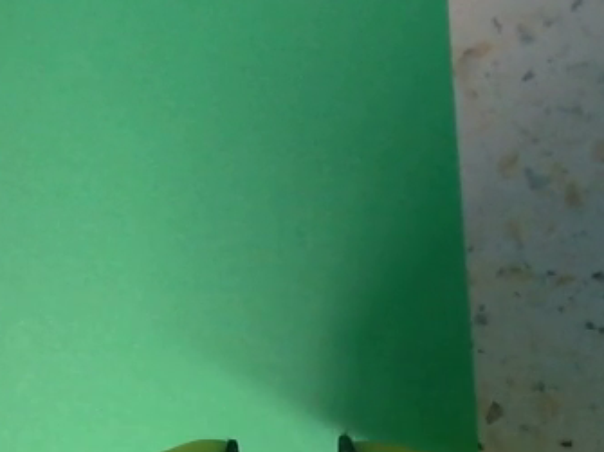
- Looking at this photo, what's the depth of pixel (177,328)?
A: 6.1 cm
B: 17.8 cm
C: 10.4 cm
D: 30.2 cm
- C
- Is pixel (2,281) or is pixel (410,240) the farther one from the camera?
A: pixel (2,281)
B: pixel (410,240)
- A
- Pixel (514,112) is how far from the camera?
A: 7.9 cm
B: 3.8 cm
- A
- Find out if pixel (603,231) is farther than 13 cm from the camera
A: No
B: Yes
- A
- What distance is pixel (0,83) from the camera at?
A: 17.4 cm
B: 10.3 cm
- B
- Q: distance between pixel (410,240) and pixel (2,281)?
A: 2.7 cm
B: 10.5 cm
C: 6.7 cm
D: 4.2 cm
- C
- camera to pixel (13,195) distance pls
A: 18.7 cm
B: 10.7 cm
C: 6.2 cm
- B
